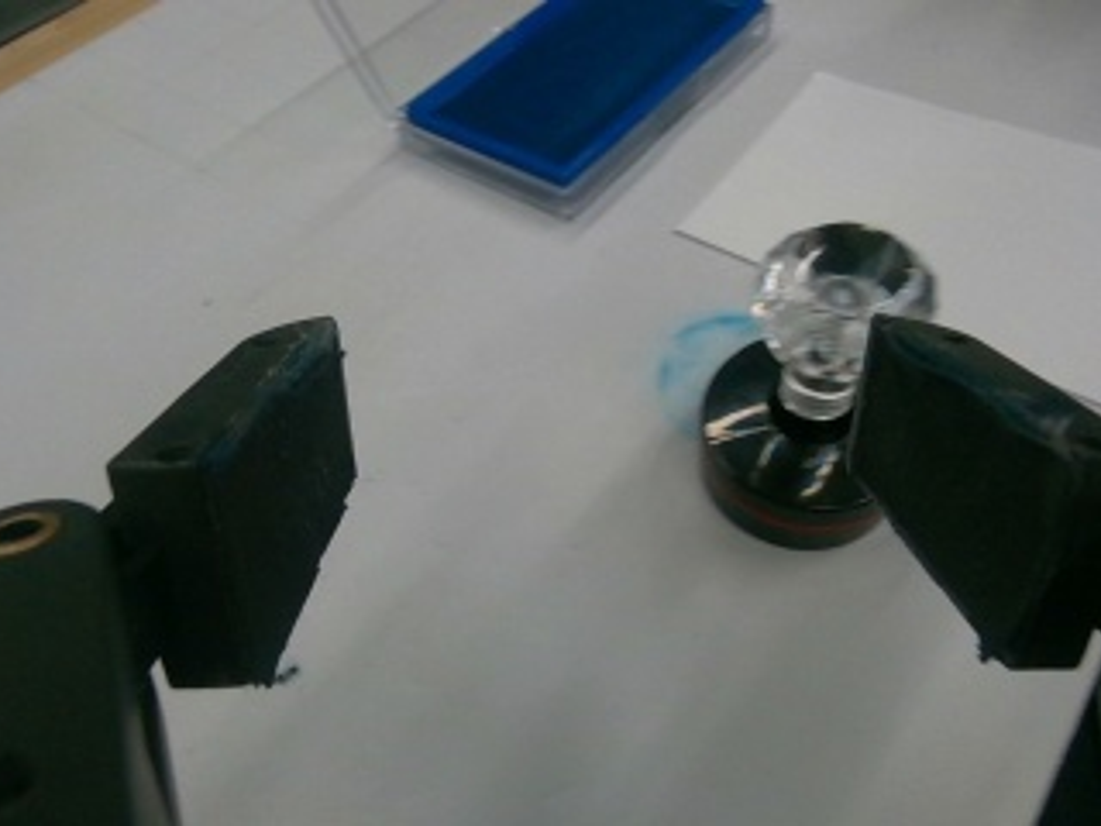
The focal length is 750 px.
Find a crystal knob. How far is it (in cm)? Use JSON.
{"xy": [844, 273], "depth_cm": 14.1}
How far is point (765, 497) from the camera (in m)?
0.174
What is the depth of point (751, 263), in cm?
24.2
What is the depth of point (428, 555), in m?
0.196
